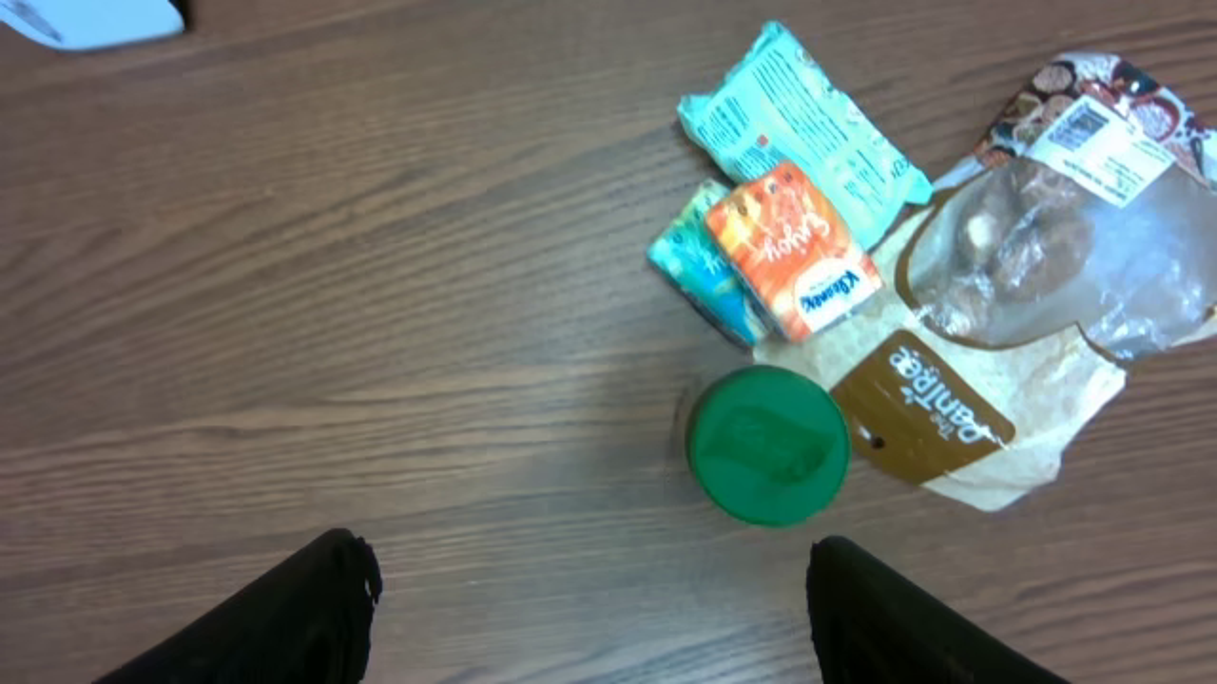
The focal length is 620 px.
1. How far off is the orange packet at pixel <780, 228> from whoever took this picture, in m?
0.284
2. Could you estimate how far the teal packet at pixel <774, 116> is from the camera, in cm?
30.7
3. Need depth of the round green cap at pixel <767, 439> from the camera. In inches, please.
10.0
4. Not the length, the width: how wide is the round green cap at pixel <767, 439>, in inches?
2.5
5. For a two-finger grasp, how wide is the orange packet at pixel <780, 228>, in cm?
5.1
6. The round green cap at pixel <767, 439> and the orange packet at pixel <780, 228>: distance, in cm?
9.8
